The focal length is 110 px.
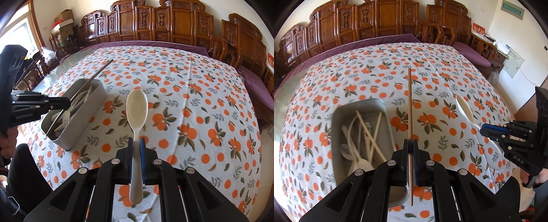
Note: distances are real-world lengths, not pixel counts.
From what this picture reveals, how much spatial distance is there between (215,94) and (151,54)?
1.191ft

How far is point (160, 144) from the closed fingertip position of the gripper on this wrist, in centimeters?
8.7

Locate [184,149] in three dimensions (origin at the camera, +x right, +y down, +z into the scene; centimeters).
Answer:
(9.6, 6.9, 18.5)

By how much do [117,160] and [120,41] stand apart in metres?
1.448

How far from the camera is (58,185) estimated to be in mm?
154

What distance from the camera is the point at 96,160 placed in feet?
0.635

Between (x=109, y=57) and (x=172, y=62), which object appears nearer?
(x=172, y=62)

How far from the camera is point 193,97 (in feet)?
0.861

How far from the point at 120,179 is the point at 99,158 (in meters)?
0.154

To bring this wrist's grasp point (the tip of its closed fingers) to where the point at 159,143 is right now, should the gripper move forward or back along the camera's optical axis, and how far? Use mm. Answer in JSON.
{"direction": "forward", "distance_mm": 73}

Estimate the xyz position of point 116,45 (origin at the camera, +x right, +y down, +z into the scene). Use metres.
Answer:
(-0.236, -0.810, 1.023)

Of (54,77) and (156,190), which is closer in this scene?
(156,190)

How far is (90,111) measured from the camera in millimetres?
248

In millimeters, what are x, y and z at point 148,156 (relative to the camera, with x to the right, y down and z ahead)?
(11, 36, 87)

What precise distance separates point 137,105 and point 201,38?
1.208 metres

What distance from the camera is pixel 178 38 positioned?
868mm

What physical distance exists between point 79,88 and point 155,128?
28.0 centimetres

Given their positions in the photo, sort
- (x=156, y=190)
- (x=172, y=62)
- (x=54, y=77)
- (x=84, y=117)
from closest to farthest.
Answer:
(x=156, y=190)
(x=84, y=117)
(x=172, y=62)
(x=54, y=77)

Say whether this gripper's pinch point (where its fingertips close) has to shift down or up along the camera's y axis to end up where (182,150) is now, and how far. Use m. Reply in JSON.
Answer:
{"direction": "down", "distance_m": 0.033}

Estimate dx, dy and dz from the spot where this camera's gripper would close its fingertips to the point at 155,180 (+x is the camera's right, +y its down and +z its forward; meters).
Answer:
(0.012, 0.010, -0.065)

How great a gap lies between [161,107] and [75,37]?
7.069ft

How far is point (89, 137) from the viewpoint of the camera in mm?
228

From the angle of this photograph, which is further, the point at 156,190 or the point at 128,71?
the point at 128,71

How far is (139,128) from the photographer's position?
0.137m

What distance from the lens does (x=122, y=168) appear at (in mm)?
75

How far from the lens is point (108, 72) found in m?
0.400

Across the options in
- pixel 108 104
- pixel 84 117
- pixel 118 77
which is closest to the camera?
pixel 84 117
